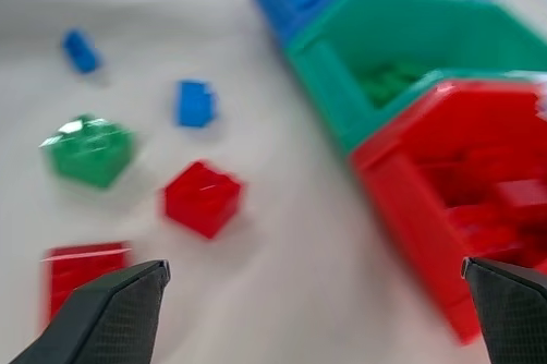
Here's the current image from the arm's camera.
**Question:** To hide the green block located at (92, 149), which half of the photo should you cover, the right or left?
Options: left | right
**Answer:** left

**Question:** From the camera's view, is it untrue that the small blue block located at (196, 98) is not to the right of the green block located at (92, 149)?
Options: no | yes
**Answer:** yes

